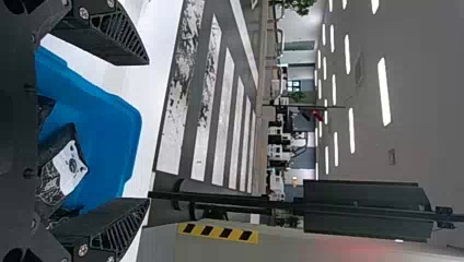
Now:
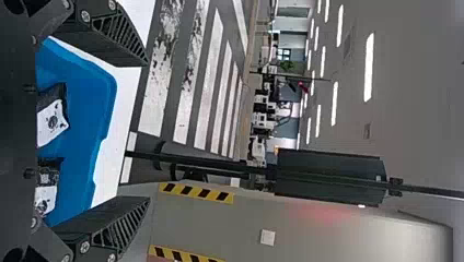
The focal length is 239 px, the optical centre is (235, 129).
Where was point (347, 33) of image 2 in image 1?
[356, 59]
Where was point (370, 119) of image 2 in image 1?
[393, 144]
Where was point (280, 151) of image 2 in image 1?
[305, 182]
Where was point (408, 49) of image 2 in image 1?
[424, 70]
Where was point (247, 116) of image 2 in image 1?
[263, 148]
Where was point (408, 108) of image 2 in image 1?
[435, 129]
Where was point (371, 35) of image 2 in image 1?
[382, 59]
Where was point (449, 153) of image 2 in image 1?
out of view
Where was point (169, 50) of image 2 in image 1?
[184, 89]
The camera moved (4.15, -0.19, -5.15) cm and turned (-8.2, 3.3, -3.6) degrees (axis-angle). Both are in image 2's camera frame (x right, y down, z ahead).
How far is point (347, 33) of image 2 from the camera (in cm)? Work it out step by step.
Match in image 1: (356, 59)
Lens distortion: small
Without the rotation = (356, 59) rotated by (8.2, -3.3, 3.6) degrees = (350, 30)
Shift in x = 350 − 347 = 3 px, too small to triangulate
Estimated depth ≈ 607.6 cm
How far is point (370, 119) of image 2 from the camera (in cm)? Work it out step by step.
Match in image 1: (393, 144)
Lens distortion: small
Without the rotation = (393, 144) rotated by (8.2, -3.3, 3.6) degrees = (374, 119)
Shift in x = 374 − 370 = 4 px, too small to triangulate
Estimated depth ≈ 405.4 cm
